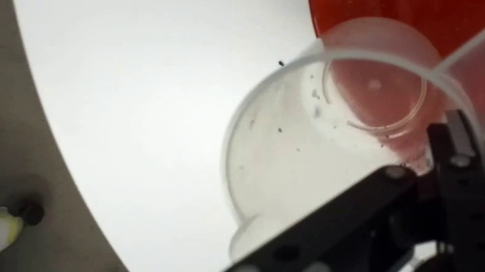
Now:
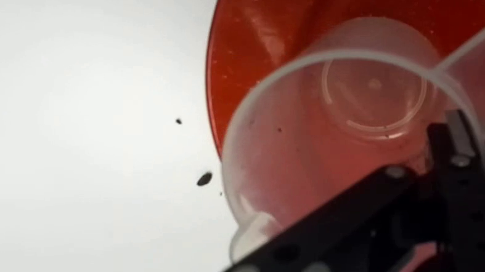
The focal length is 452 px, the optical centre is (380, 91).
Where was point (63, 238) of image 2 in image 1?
[194, 199]
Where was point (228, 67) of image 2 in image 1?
out of view
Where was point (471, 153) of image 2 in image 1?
on the gripper
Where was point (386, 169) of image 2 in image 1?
on the gripper
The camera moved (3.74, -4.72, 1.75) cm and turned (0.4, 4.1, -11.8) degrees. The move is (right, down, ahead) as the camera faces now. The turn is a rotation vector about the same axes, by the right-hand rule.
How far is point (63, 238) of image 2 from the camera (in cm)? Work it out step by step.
Match in image 1: (194, 199)
Lens distortion: small
Without the rotation = (194, 199) rotated by (-0.4, -4.1, 11.8) degrees = (135, 161)
Parallax in y = 161 - 238 = -77 px
Pixels from centre = 161 - 91 = 70 px
Depth = (focal length * move down - pixels from centre * move ahead) / parallax = (452 * (-4.72) - 70 * 1.75) / (-77) = (-2133.44 - 122.5) / (-77) = -2255.94 / (-77) = 29.3 cm
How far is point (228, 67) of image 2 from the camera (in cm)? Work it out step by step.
Match in image 1: out of view, so can't triangulate
Estimated depth ~ 19.9 cm
